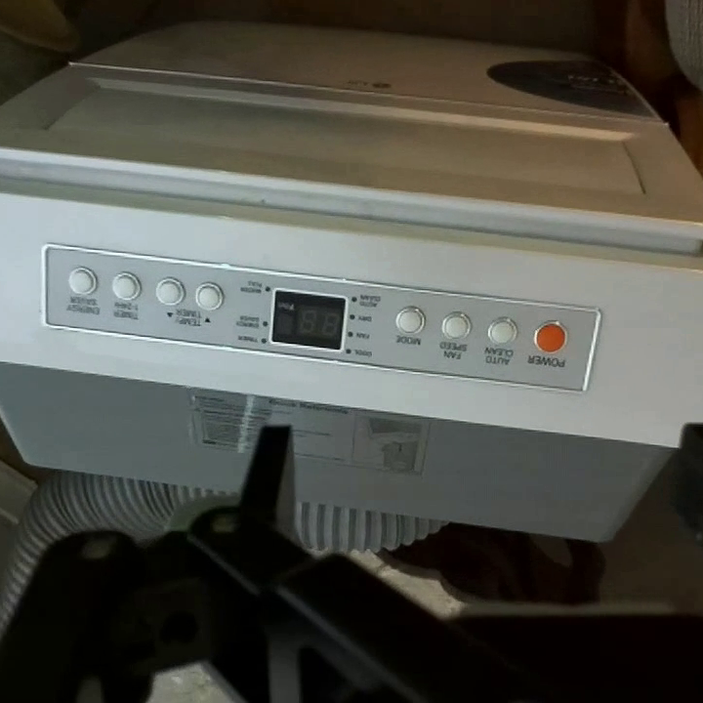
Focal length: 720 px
the orange-red power button distance from viewpoint: 0.393 meters
the small display measured width: 0.040 meters
